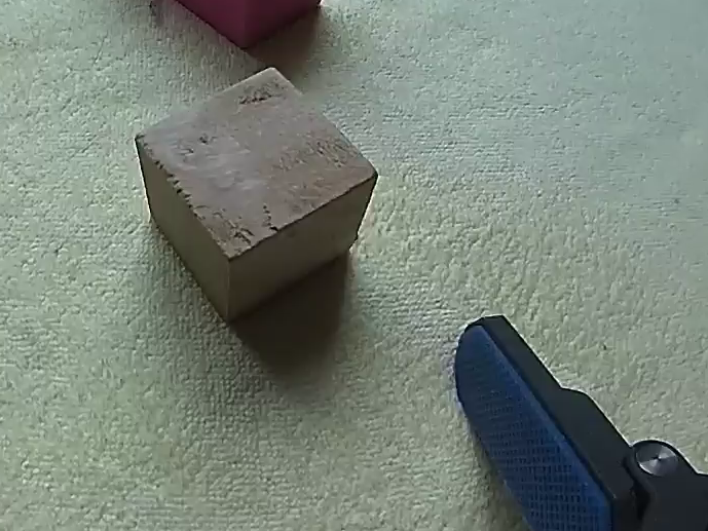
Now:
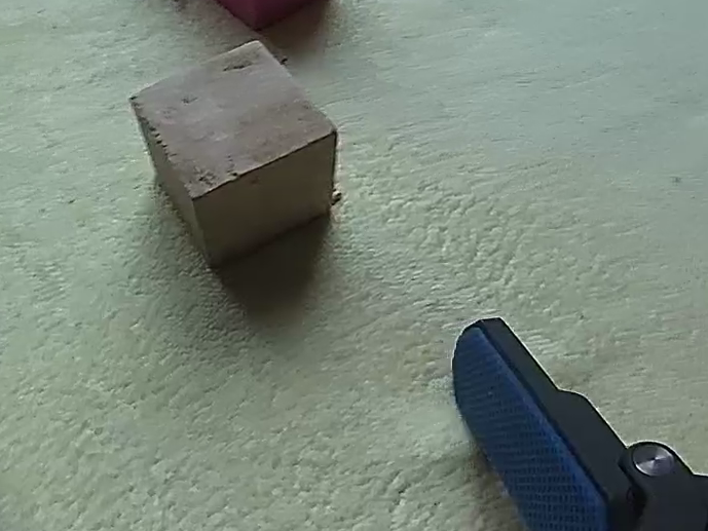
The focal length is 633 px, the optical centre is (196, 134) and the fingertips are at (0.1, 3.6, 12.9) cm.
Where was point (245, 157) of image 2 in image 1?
[283, 208]
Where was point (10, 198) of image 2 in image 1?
out of view
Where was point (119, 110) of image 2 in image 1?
[100, 142]
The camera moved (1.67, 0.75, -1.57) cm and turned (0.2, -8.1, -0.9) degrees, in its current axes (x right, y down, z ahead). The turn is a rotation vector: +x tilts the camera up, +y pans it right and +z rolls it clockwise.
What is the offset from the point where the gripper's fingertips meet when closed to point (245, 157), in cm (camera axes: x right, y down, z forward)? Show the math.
Match in image 1: (283, 208)
Lens distortion: small
Without the rotation = (283, 208) rotated by (-0.2, 8.1, 0.9) degrees = (375, 215)
Disparity in x = 375 - 245 = 130 px
Pixels from centre = 375 - 196 = 179 px
Depth = (focal length * move right - pixels from centre * move ahead) / disparity = (633 * 1.67 - 179 * (-1.57)) / 130 = (1057.11 - (-281.03)) / 130 = 1338.14 / 130 = 10.3 cm
Right of the camera = (x - centre x) * depth / focal length = (245 - 196) * 10.3 / 633 = 0.8 cm
Down from the camera = (y - centre y) * depth / focal length = (157 - 134) * 10.3 / 633 = 0.4 cm
Offset = (right, down, depth) - fingertips = (0.8, 0.4, 10.3) - (0.1, 3.6, 12.9) = (0.7, -3.2, -2.6) cm
Between the fingers? no
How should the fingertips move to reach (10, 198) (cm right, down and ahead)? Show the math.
Match in image 1: out of view, so can't triangulate
Depth by eye: about 13.7 cm
Right of the camera: about -4.2 cm
Down from the camera: about 1.4 cm
Offset = (right, down, depth) - fingertips = (-4.2, 1.4, 13.7) - (0.1, 3.6, 12.9) = (-4.3, -2.2, 0.8) cm
Between the fingers? no
